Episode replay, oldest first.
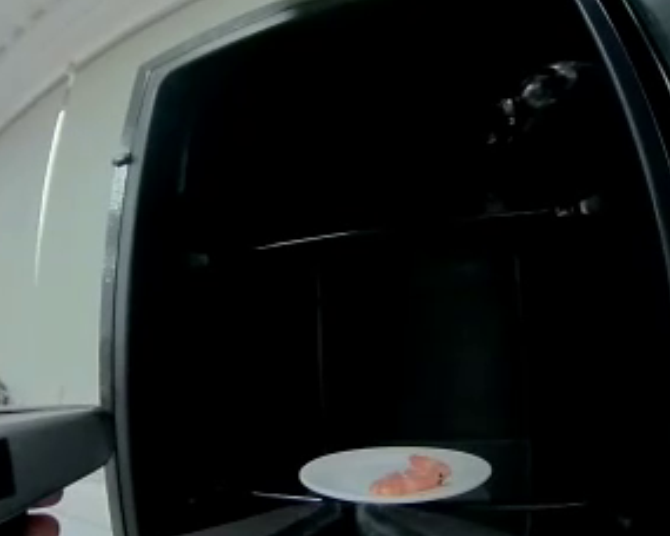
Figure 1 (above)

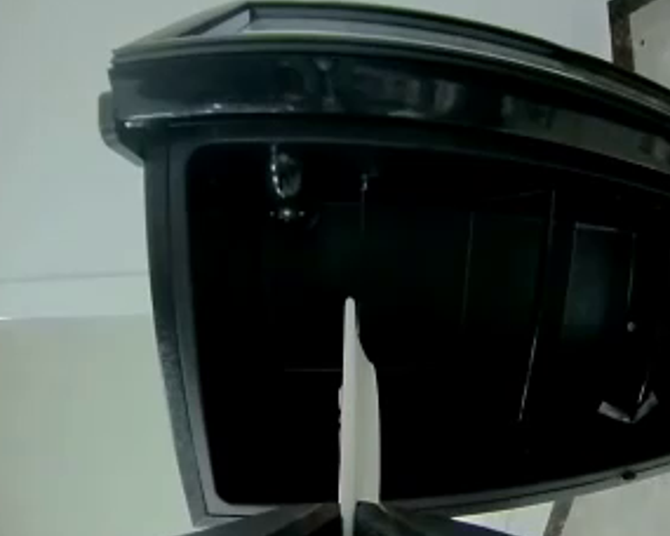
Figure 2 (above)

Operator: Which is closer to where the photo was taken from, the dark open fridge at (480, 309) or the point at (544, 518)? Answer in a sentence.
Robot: In the comparison between the dark open fridge at (480, 309) and the point at (544, 518), the closer to the camera is the dark open fridge at (480, 309).
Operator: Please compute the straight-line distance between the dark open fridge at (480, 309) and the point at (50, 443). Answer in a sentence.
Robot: The dark open fridge at (480, 309) and the point at (50, 443) sit about 56.6 inches from each other.
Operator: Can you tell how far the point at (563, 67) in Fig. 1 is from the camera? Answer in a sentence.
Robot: The camera sees the point at (563, 67) in Fig. 1 at a depth of 8.0 inches.
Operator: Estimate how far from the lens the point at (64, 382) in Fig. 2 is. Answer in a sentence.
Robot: The point at (64, 382) in Fig. 2 sits 38.0 inches from the camera.
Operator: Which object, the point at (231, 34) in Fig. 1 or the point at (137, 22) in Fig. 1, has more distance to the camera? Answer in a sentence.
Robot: Of the two, the point at (231, 34) in Fig. 1 and the point at (137, 22) in Fig. 1, the farther is the point at (137, 22) in Fig. 1.
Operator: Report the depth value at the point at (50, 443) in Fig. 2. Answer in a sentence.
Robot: Along the camera's viewing axis, the point at (50, 443) in Fig. 2 is 38.5 inches out.
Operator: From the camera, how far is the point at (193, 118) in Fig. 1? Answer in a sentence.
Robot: From where the picture was taken, the point at (193, 118) in Fig. 1 is about 12.0 inches away.
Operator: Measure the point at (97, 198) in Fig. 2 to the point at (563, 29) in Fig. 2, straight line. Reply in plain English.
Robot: Straight-line distance, the point at (97, 198) in Fig. 2 to the point at (563, 29) in Fig. 2: 52.3 inches.
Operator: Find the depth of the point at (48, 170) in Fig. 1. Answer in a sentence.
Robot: The estimated depth of the point at (48, 170) in Fig. 1 from the camera is 68.9 inches.
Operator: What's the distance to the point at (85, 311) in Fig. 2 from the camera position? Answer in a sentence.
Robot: The point at (85, 311) in Fig. 2 is at a depth of 33.1 inches.
